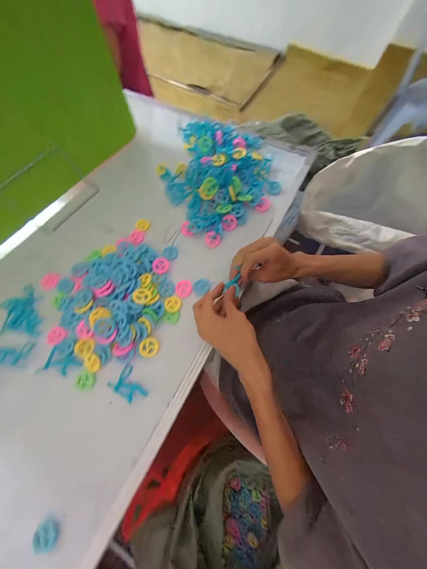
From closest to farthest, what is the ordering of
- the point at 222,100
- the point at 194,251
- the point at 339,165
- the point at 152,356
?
the point at 152,356, the point at 194,251, the point at 339,165, the point at 222,100

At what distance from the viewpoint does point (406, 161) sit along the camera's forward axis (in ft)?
1.399

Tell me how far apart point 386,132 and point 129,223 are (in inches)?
55.58

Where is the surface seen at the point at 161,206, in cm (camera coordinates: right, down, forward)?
(-19.4, -29.1, 70.8)

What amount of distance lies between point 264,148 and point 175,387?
55.1cm

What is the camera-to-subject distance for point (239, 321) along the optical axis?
0.270 m

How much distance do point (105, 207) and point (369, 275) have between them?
80.5cm

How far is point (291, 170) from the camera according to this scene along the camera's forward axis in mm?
450

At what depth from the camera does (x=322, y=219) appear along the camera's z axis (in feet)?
1.442

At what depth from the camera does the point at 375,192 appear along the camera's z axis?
1.759 feet

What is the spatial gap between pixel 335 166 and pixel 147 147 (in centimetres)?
49.0

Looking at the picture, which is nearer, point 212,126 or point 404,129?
point 212,126

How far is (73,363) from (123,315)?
0.111 metres

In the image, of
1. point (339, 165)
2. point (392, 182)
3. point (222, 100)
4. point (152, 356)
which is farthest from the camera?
point (222, 100)

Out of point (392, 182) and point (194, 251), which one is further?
point (392, 182)

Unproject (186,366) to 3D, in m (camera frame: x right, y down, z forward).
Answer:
(-0.045, 0.135, 0.314)

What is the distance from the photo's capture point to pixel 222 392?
44.2cm

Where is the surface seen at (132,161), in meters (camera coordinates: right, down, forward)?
(-0.248, -0.376, 0.579)

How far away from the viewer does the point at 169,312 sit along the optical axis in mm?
331

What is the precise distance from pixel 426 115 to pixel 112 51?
4.876 ft

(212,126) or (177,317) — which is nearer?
(177,317)

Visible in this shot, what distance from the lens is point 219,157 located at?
41.8 cm

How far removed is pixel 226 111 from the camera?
4.473 ft
